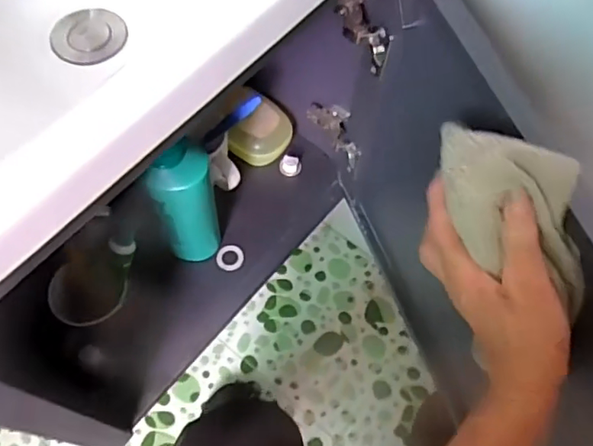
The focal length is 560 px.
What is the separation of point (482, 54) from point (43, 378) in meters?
0.510

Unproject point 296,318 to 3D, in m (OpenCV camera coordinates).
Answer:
(0.000, 0.171, 0.996)

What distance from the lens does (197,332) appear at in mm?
697

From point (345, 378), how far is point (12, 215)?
75.4cm

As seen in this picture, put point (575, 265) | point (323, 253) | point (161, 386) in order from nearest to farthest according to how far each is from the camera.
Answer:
1. point (575, 265)
2. point (161, 386)
3. point (323, 253)

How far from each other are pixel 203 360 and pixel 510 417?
701mm

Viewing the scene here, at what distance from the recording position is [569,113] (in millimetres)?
507

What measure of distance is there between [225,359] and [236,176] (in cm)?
39.0

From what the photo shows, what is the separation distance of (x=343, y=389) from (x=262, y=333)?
6.76 inches

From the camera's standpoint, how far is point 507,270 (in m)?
0.347

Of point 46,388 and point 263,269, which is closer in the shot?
point 46,388

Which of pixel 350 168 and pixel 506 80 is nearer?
pixel 506 80

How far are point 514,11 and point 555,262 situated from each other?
0.251 meters

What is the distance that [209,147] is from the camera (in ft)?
2.309

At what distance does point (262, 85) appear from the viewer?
2.472 feet

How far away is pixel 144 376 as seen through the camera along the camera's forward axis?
65.8cm

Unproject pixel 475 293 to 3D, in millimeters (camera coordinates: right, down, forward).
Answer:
(114, 45, 354)

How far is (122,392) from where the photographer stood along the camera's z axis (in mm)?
639

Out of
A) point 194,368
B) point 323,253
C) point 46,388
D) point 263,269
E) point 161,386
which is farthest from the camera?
point 323,253

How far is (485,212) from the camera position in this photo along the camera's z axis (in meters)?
0.352

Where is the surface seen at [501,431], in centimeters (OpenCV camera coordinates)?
(12.2, 12.4, 33.0)

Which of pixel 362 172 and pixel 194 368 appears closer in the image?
pixel 362 172

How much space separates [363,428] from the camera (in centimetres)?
90.3
